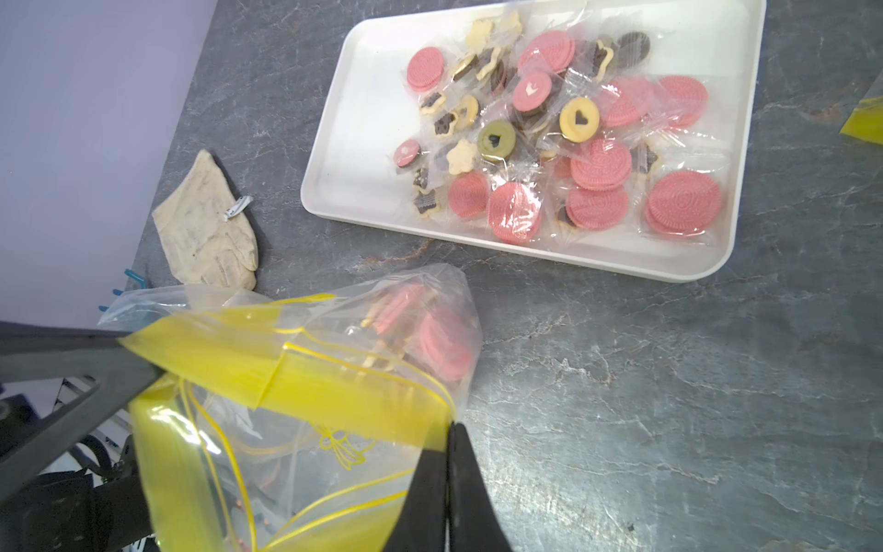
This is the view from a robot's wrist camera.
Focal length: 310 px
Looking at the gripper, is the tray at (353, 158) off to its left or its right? Left.
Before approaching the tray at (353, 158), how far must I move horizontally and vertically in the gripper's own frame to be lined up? Left 107 mm and up 35 mm.
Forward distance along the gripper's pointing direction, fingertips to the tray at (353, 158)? 310 mm.
